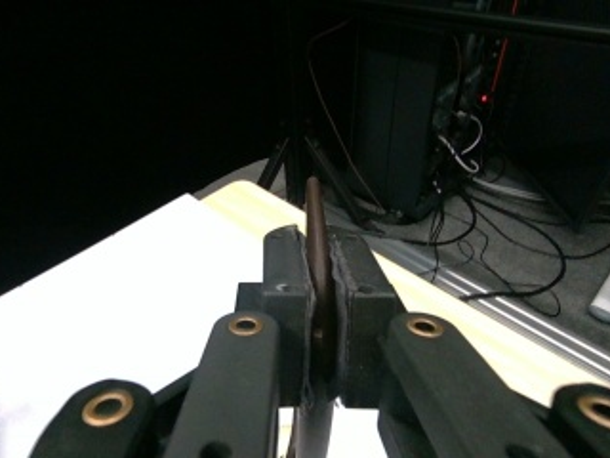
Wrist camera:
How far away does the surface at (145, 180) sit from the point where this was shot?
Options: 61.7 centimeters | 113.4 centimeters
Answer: 113.4 centimeters
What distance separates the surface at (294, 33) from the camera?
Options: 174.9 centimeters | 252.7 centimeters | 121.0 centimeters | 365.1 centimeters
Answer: 121.0 centimeters
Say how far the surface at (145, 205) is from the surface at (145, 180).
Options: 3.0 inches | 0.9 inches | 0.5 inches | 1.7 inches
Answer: 3.0 inches
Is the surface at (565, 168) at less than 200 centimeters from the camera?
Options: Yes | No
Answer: Yes
